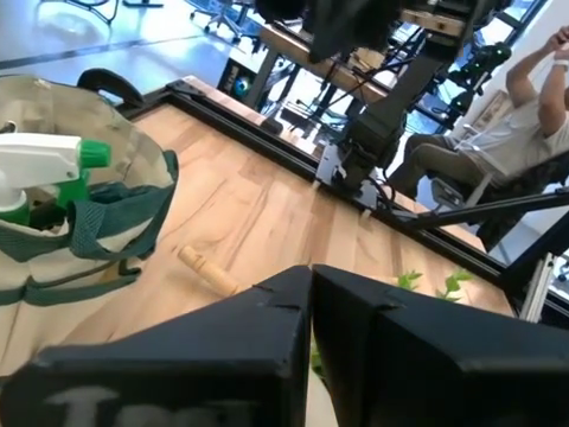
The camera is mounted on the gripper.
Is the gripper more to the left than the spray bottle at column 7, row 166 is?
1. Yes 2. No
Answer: 2. No
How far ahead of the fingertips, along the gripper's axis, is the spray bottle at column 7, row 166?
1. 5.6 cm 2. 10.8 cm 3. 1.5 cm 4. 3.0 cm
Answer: 2. 10.8 cm
